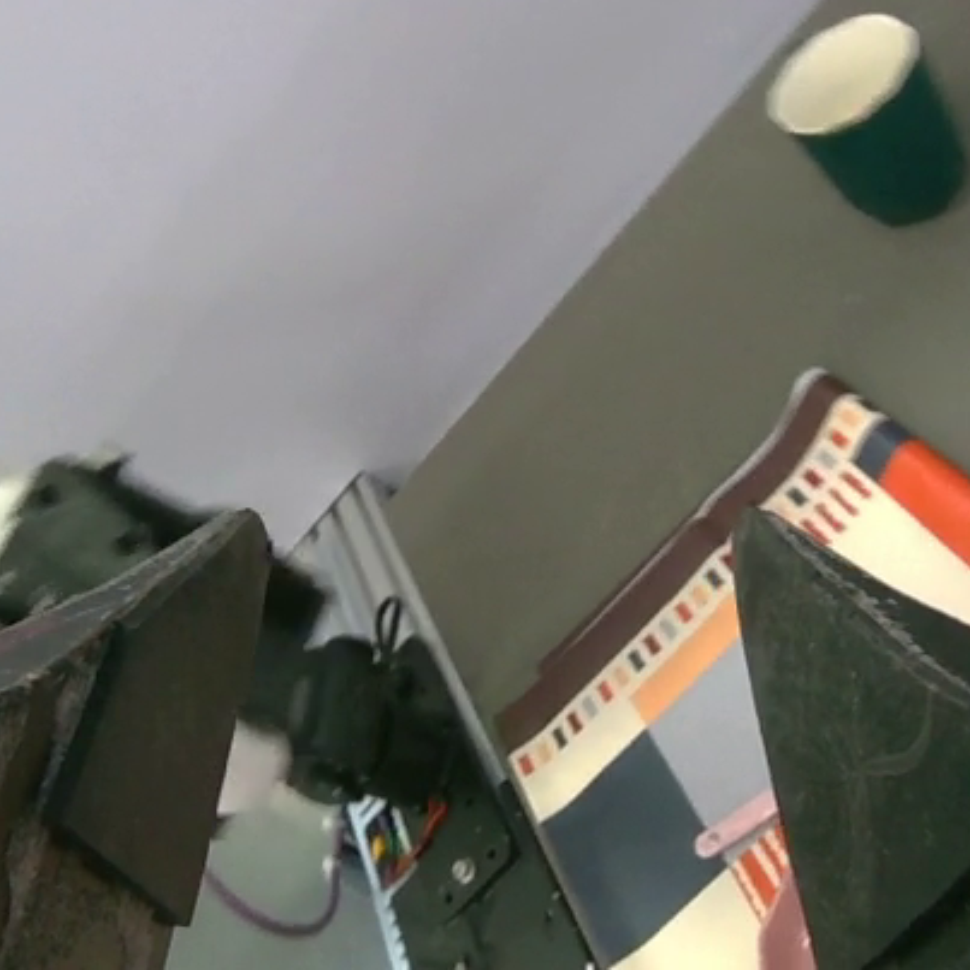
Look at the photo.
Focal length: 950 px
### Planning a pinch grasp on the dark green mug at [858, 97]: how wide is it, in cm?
It measures about 7.9 cm.

